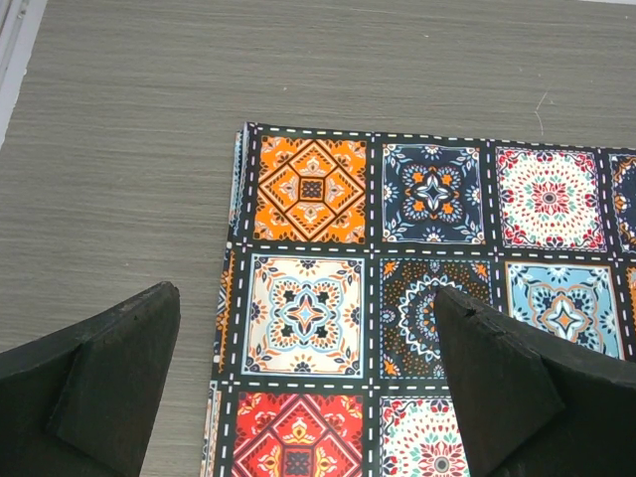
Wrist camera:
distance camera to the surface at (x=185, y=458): 338 millimeters
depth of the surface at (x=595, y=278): 400 millimeters
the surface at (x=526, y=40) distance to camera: 483 millimeters
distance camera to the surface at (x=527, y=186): 425 millimeters
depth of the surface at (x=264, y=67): 457 millimeters
